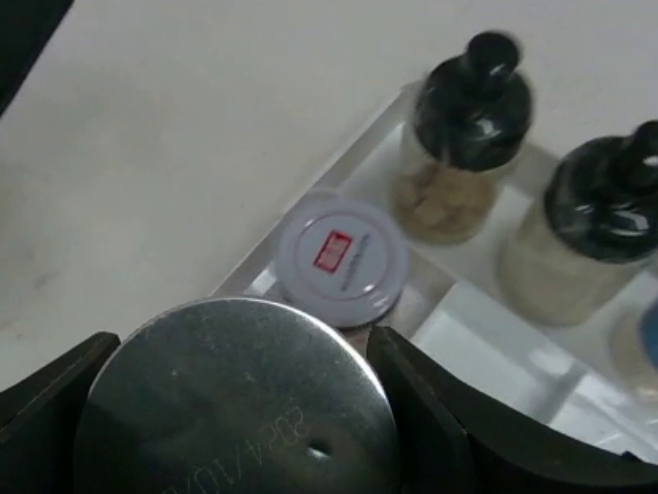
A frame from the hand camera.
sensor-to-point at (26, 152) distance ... 440mm.
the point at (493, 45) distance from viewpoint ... 291mm.
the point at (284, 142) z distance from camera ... 442mm.
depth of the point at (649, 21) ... 487mm.
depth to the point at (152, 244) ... 408mm.
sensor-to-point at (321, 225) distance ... 302mm.
